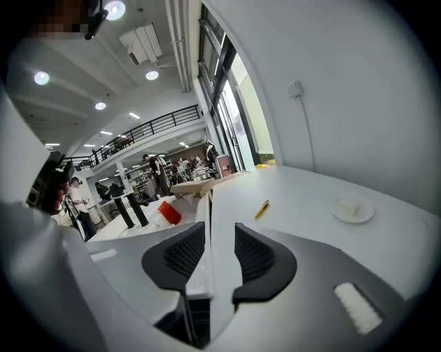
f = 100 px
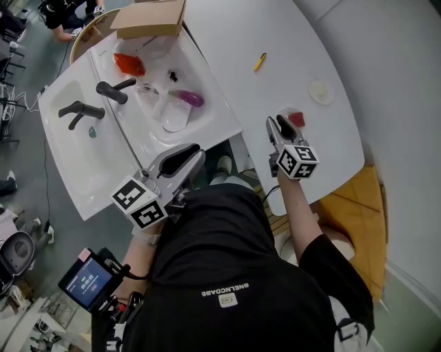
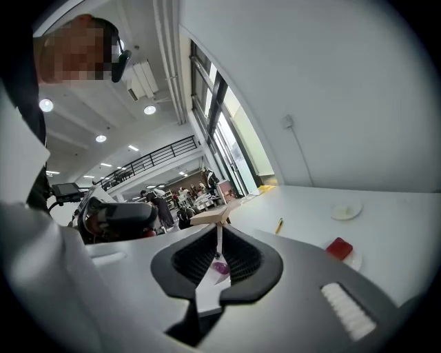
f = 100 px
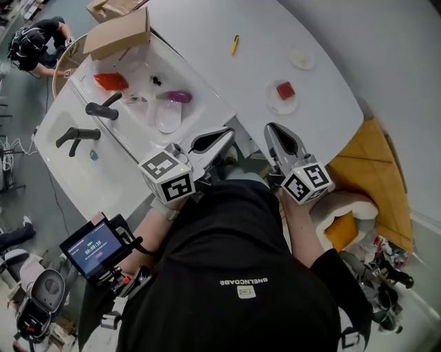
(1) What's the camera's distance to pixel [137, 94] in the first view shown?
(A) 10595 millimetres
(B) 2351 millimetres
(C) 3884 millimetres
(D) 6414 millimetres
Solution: C
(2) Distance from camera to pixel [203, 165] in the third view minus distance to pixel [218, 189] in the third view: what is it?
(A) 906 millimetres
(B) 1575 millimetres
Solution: B
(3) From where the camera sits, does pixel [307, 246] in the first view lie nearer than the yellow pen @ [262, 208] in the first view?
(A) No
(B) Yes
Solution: B
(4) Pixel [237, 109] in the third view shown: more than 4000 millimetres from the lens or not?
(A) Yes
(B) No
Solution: B
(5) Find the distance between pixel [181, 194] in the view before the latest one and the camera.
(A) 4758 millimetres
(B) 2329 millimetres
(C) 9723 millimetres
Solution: A
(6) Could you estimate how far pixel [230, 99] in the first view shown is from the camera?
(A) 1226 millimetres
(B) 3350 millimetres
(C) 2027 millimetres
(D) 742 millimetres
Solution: C
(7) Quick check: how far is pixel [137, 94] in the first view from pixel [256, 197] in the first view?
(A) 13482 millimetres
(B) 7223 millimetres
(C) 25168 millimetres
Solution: B
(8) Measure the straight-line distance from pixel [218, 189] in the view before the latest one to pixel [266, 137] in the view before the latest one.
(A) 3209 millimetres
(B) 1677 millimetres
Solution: A
